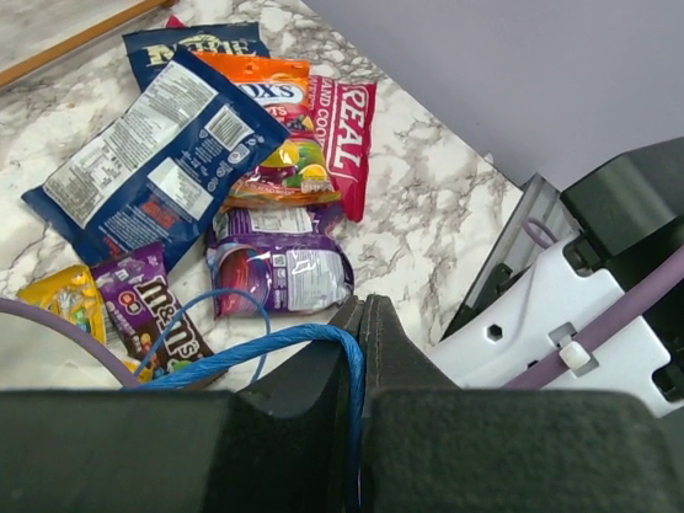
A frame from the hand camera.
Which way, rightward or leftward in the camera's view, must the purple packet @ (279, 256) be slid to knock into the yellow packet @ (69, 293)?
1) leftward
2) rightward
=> 1) leftward
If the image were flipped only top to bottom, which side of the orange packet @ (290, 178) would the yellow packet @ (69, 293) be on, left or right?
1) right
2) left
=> 2) left
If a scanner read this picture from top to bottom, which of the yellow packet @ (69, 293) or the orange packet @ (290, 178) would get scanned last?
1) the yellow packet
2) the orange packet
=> 1) the yellow packet
